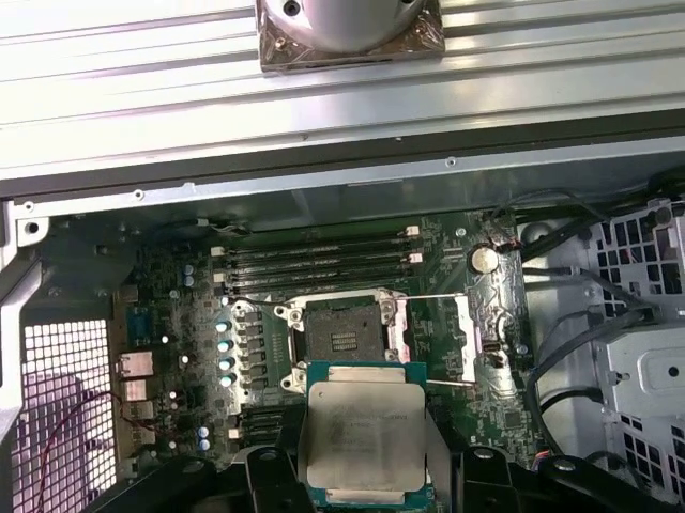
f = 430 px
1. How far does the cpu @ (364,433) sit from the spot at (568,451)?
25.8 centimetres
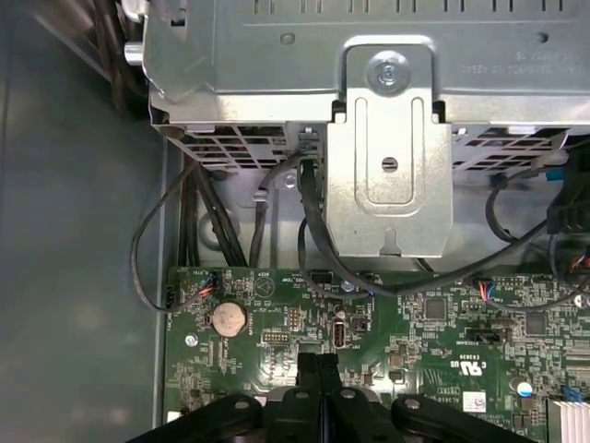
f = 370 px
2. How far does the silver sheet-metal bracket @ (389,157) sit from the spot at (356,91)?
2.9 centimetres
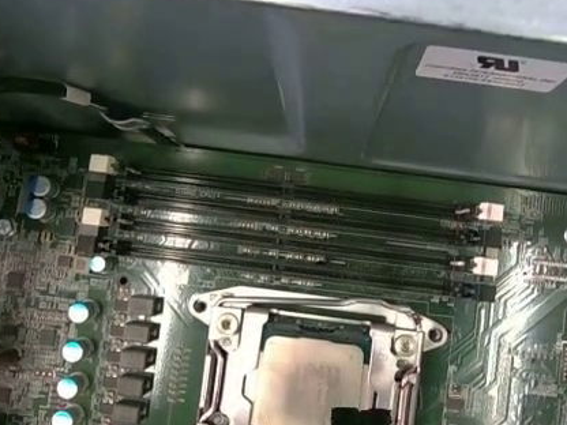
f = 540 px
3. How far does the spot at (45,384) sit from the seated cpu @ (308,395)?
10.4 centimetres
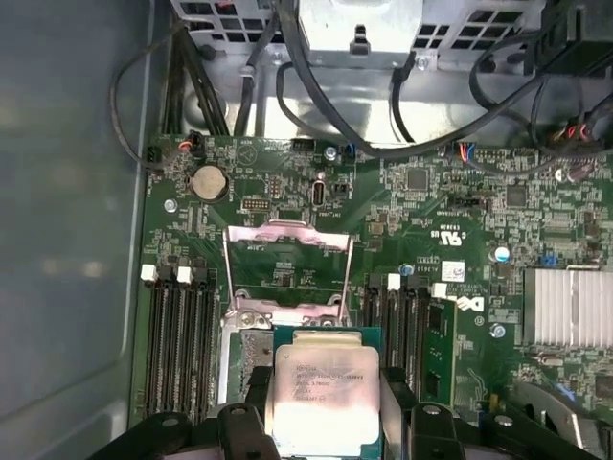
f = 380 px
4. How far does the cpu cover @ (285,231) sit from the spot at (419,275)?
8.0 centimetres
